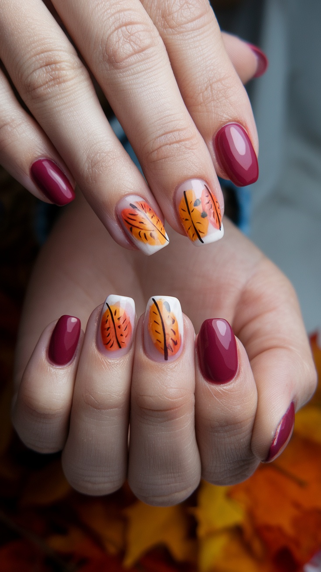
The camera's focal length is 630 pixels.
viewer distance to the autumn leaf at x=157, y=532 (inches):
12
